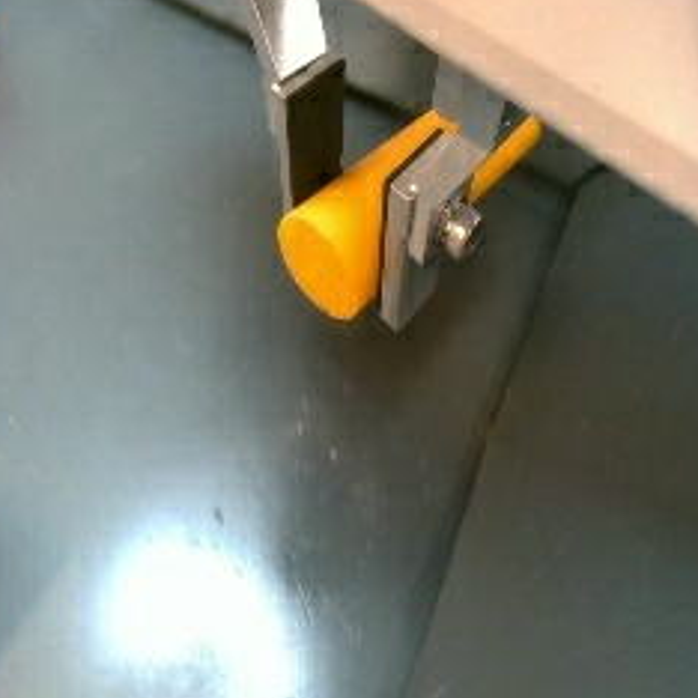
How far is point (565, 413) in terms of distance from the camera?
13.1cm

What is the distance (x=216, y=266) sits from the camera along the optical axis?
0.181m

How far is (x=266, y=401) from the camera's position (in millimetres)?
155

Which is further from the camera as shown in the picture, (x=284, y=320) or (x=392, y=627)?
(x=284, y=320)

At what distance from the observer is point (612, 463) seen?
11.3 centimetres

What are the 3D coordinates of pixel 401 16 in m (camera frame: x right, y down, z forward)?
(0.009, -0.042, 0.077)

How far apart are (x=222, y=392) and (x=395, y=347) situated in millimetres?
61

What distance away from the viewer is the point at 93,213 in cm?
19.0

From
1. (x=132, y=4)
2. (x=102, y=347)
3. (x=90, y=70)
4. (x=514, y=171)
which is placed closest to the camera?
(x=102, y=347)

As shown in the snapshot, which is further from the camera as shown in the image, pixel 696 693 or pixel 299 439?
pixel 299 439

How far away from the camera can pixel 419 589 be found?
131mm

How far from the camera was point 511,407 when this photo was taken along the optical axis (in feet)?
0.473

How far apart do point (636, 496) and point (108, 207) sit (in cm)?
20.0

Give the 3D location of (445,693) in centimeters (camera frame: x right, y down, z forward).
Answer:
(2.1, 5.7, 10.4)

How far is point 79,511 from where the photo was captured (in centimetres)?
13.4

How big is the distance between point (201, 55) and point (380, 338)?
0.557 ft

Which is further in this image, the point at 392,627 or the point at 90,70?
the point at 90,70

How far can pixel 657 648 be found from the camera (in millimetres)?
86

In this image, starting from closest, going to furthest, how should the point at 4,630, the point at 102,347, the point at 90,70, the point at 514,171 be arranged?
the point at 4,630 → the point at 102,347 → the point at 514,171 → the point at 90,70

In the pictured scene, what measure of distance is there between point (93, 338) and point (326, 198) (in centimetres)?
9.4

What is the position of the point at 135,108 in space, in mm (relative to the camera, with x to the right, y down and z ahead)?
(-106, -89, 224)

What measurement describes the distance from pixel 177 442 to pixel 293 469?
3.8 centimetres

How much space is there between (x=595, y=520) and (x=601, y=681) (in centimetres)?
2.7
